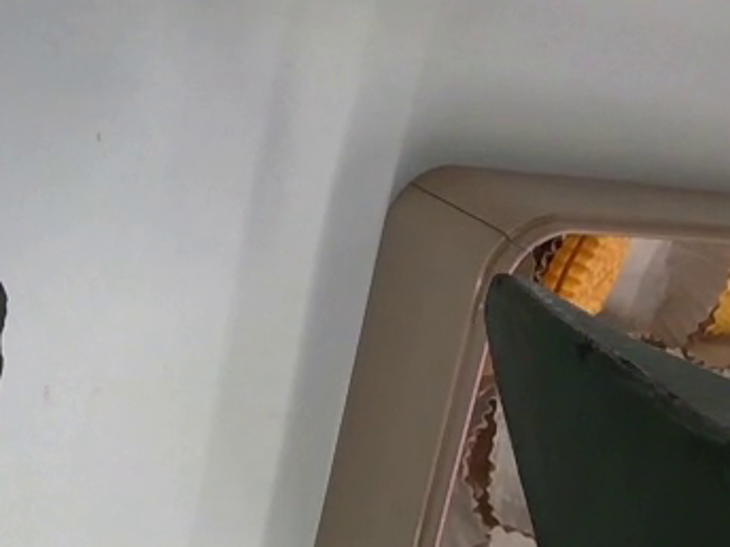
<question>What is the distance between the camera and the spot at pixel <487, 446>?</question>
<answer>It's about 0.297 meters away.</answer>
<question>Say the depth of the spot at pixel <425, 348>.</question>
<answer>0.248 meters, roughly.</answer>
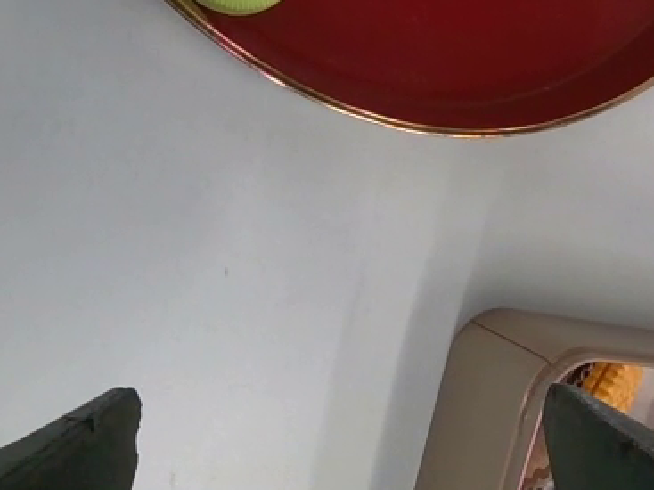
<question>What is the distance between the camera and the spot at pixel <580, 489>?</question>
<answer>It's about 0.122 meters away.</answer>
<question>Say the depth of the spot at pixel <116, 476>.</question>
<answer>0.133 meters, roughly.</answer>
